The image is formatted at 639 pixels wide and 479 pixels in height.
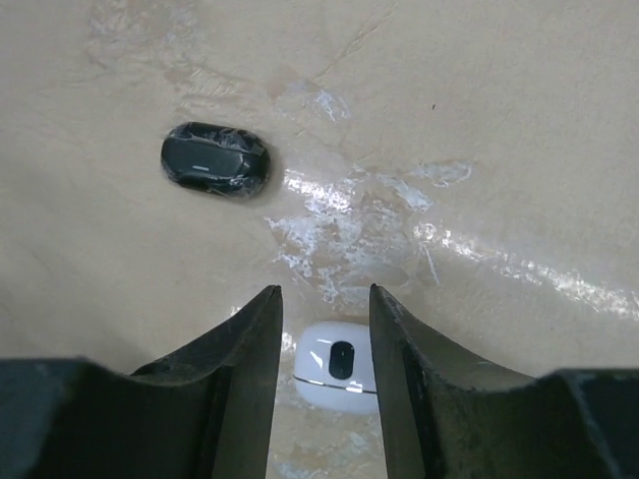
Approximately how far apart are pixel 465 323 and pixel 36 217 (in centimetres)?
29.1

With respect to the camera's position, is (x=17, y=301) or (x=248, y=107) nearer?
(x=248, y=107)

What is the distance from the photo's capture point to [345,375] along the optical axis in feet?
0.639

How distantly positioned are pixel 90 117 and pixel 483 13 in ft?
0.841

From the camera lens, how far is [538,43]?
0.675 ft

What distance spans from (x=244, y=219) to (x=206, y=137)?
0.167 feet

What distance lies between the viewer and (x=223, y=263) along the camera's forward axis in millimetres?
242

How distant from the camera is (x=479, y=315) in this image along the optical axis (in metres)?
0.203

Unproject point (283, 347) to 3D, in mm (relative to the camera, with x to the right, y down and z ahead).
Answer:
(-21, 62, 229)

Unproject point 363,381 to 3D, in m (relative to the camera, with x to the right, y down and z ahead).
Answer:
(0.022, 0.069, 0.193)

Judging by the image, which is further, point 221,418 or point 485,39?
point 485,39

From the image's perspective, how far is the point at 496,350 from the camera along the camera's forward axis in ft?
0.657

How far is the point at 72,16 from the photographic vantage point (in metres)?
0.286

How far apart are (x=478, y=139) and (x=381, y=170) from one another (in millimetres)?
54

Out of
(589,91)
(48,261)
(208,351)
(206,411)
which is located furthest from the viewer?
(48,261)

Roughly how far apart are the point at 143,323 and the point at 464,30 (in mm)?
256

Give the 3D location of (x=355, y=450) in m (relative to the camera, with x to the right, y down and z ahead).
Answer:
(0.020, 0.115, 0.214)

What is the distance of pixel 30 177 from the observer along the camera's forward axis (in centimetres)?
28.6

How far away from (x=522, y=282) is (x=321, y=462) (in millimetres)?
146

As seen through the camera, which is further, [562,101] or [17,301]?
[17,301]

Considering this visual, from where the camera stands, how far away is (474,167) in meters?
0.210

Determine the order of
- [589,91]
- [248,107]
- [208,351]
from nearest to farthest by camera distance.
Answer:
[208,351], [589,91], [248,107]

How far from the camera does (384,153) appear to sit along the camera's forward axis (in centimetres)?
22.2
